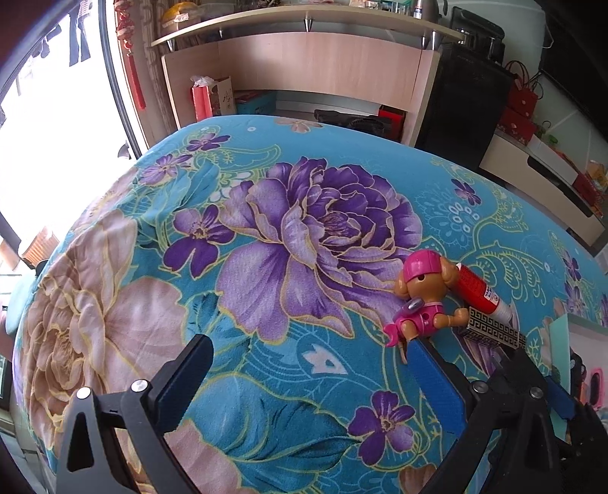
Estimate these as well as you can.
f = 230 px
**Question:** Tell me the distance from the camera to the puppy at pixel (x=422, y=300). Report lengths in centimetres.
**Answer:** roughly 13.6 cm

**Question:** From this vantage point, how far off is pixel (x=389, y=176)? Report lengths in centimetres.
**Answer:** roughly 24.6 cm

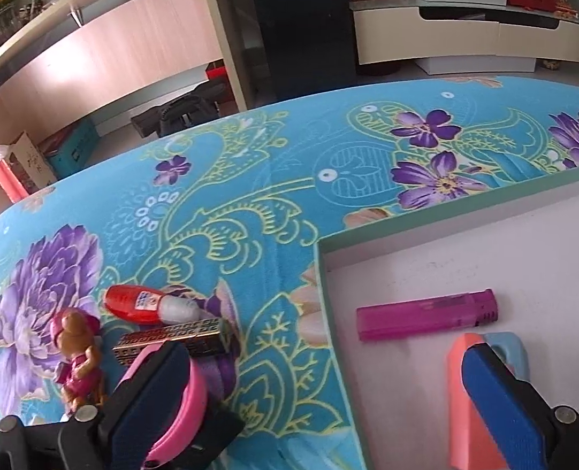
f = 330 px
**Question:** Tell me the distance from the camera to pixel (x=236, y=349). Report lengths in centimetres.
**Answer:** roughly 19.0 cm

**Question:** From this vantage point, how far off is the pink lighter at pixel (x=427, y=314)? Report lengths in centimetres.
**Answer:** roughly 16.1 cm

